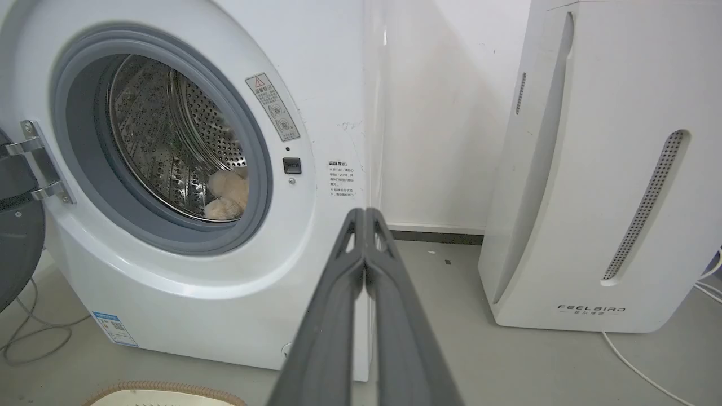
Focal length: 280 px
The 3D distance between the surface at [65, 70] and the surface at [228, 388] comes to 24 inches.
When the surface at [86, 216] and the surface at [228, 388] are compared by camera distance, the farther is the surface at [228, 388].
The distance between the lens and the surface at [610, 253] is 21 inches.
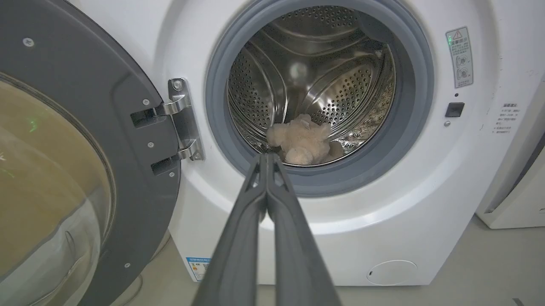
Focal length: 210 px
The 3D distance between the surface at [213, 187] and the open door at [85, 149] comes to 9 inches.
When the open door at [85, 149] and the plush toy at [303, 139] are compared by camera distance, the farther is the plush toy.
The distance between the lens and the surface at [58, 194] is 7 inches.
